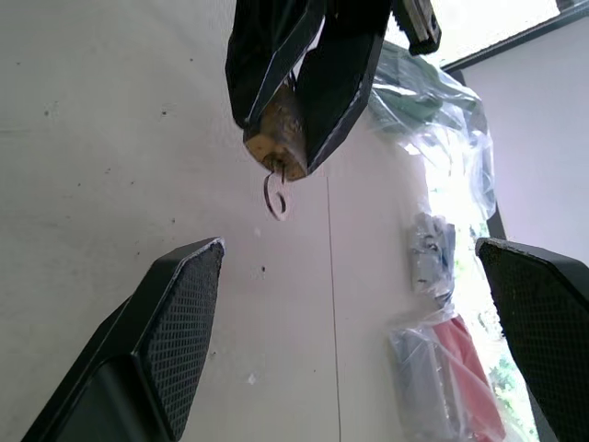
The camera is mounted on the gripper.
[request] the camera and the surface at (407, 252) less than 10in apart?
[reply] no
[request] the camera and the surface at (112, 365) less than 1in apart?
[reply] no
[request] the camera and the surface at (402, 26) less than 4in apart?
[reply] no
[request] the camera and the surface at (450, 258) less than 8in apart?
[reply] no
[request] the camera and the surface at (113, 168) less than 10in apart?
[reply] yes
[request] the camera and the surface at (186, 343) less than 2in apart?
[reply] no
